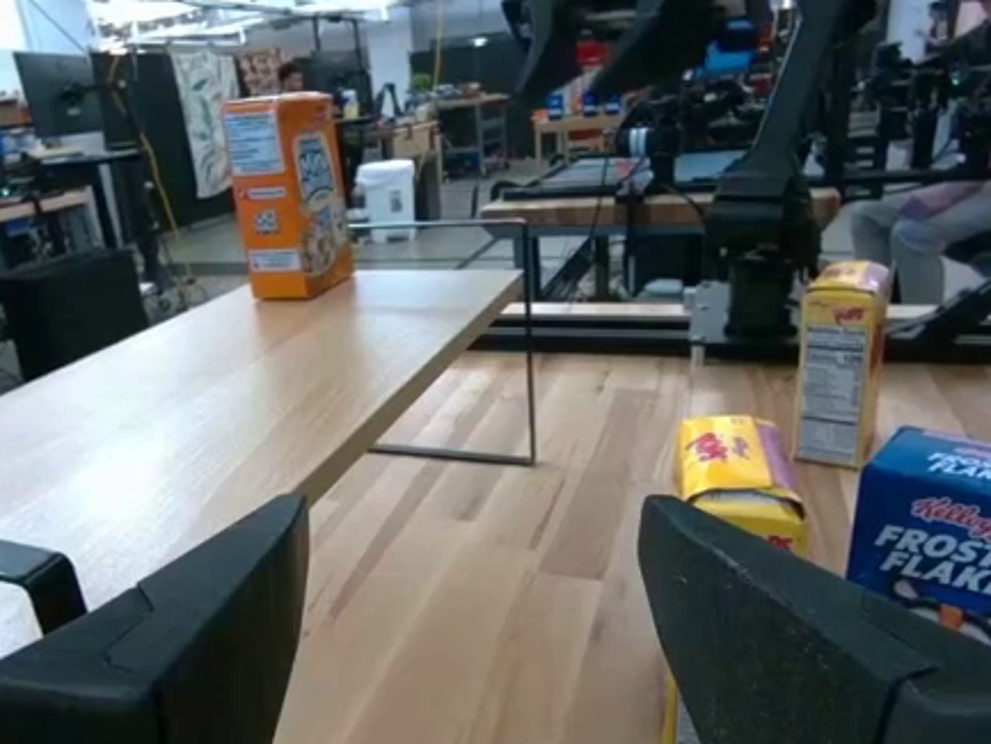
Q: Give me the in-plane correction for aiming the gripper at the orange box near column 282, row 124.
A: 9.1 cm left, 6.0 cm up
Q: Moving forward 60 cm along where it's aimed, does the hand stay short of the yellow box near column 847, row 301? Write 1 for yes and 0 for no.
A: 0
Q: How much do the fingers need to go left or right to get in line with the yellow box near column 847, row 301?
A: 26.0 cm right
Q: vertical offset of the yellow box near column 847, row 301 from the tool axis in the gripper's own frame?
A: 4.3 cm down
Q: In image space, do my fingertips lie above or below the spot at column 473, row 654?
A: above
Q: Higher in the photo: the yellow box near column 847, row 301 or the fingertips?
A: the yellow box near column 847, row 301
